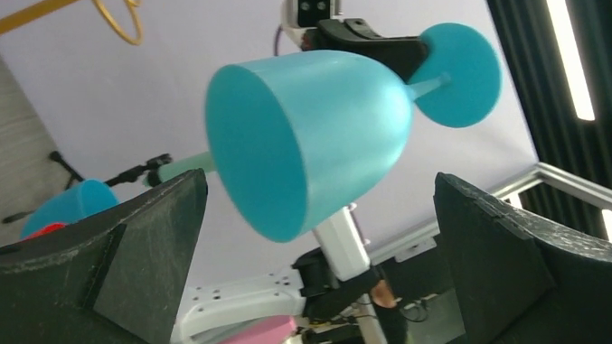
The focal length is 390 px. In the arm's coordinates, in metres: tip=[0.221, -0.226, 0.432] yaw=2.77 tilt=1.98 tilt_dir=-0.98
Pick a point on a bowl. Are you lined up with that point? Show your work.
Bowl: at (304, 145)
Where the gripper would land, going straight down: (317, 176)
Offset right in the image ≈ -0.012 m
Offset up in the image ≈ -0.008 m (measured in the arm's xy plane; from this camera angle, the point appears above the landing spot)
Image right, in the arm's axes = (cos(yaw), sin(yaw)) = (cos(2.77), sin(2.77)) = (-0.932, 0.363)
Image up, in the arm's axes = (-sin(yaw), cos(yaw)) = (-0.363, -0.932)
Move = offset right * image right + offset up * image up = -0.012 * (-0.932, 0.363) + (-0.008) * (-0.363, -0.932) = (0.014, 0.003) m
Target = tip + move = (0.221, -0.226) + (0.014, 0.003) = (0.235, -0.223) m
Distance to move = sqrt(0.014^2 + 0.003^2) = 0.014 m
Lined up (within 0.02 m)? 0.014 < 0.02, so yes
